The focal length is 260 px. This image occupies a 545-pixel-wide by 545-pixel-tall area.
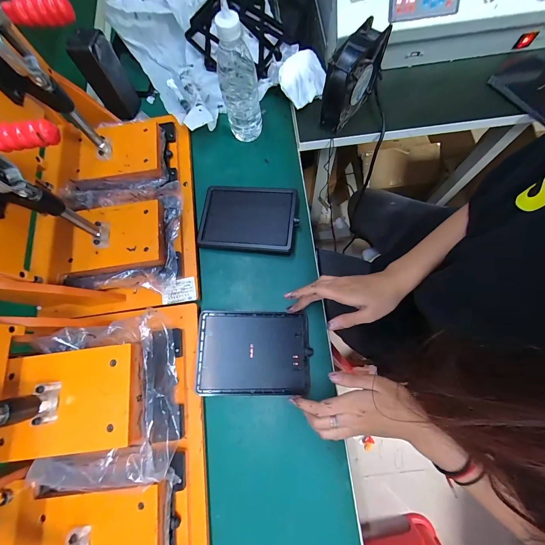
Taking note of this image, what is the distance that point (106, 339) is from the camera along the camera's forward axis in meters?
0.330

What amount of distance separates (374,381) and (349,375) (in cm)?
3.1

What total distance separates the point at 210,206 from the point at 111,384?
1.017 ft

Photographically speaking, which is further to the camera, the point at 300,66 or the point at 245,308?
the point at 300,66

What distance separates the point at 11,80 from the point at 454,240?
59.0 cm

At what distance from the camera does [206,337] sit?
1.257 feet

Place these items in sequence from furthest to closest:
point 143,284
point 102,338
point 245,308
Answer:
point 245,308 > point 143,284 > point 102,338

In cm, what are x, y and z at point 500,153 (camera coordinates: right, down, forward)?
(56.4, -29.4, 63.1)

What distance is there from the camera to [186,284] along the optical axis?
0.414 meters

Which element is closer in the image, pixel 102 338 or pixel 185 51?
pixel 102 338

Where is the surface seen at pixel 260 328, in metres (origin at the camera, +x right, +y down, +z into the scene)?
(-0.018, 0.088, 0.395)

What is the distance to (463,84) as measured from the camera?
1.786 ft

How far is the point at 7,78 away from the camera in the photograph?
0.303 metres

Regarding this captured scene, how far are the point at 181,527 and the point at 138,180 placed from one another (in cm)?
49.7

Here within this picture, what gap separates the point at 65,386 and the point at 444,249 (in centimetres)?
49.3

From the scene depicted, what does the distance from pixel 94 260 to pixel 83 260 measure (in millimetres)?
17

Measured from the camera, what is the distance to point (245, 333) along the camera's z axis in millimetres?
390

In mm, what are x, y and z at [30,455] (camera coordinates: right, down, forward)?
(-245, 186, 260)

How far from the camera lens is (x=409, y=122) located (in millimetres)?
618

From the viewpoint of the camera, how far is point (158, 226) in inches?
15.66

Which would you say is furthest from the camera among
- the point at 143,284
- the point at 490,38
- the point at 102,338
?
the point at 490,38

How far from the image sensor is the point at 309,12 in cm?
58.1
